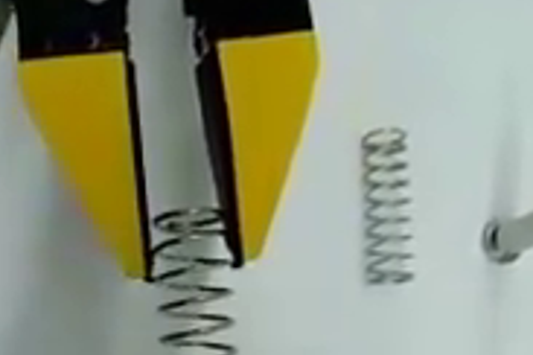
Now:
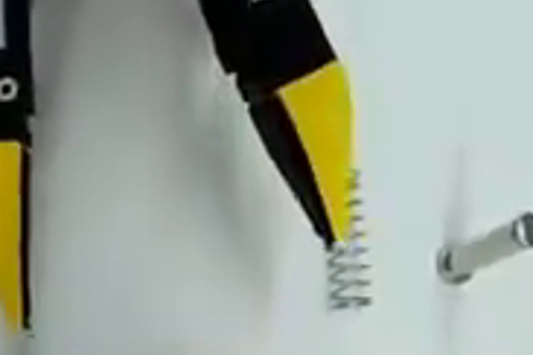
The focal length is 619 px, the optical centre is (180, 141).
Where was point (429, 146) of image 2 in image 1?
[478, 111]
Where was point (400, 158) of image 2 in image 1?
[447, 121]
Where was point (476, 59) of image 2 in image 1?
[527, 23]
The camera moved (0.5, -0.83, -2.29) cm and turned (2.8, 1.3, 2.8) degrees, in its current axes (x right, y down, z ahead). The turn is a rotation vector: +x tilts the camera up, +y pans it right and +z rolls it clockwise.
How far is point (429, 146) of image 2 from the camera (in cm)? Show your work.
In image 1: (478, 111)
Lens distortion: too large to triangulate
Depth by eye ~ 24.3 cm
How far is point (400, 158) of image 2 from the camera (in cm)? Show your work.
In image 1: (447, 121)
Lens distortion: too large to triangulate
Depth by eye ~ 24.1 cm
